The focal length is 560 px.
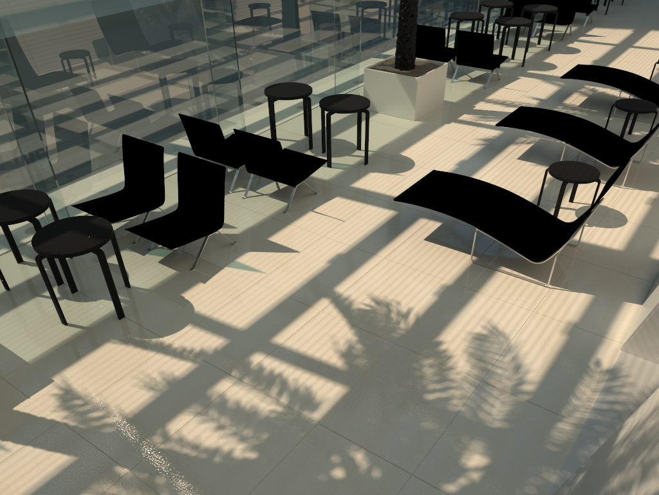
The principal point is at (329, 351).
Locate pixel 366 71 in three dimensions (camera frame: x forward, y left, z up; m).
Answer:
(9.08, -0.60, 4.54)

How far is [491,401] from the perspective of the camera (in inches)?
174

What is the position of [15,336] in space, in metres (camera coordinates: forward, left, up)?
(5.11, 2.86, 0.14)

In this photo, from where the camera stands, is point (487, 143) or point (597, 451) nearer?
point (597, 451)

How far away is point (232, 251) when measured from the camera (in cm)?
615

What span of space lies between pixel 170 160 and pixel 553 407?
5.85 meters

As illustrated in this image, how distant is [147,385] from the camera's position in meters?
4.61

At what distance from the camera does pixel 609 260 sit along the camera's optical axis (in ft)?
19.4

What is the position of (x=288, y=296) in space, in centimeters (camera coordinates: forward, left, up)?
(551, 40, 54)

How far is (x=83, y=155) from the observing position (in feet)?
21.4

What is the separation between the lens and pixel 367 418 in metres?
4.30

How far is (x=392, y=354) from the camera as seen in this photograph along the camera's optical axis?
4.84m

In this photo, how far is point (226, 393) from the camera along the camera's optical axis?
4.53 meters

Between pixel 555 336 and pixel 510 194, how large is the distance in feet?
6.42

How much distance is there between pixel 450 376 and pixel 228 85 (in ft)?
17.3

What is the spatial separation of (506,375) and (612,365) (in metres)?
0.92

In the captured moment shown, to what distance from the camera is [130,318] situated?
5.28 meters

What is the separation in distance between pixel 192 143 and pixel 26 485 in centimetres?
493

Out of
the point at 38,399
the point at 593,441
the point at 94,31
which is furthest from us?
the point at 94,31

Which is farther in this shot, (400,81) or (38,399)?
(400,81)

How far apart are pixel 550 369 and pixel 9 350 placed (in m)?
4.68

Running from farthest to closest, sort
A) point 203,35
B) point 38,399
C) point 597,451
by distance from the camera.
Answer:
point 203,35 > point 38,399 > point 597,451
